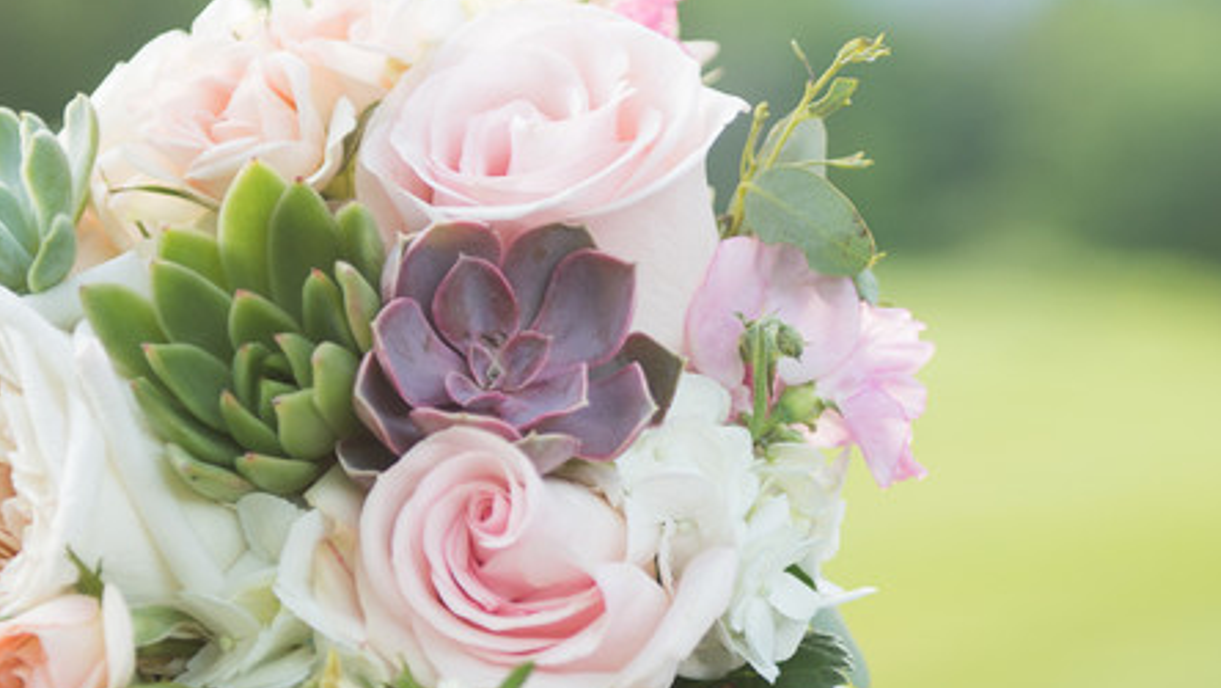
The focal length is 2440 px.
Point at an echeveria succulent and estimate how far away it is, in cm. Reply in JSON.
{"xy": [251, 337], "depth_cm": 50.2}
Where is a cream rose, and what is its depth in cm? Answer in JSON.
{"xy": [504, 584], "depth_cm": 48.9}
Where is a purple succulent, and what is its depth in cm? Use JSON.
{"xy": [512, 345], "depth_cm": 50.6}
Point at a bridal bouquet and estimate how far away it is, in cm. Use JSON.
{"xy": [347, 562], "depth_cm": 49.8}
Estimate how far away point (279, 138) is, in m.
0.517
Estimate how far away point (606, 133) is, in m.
0.516
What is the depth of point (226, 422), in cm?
49.8
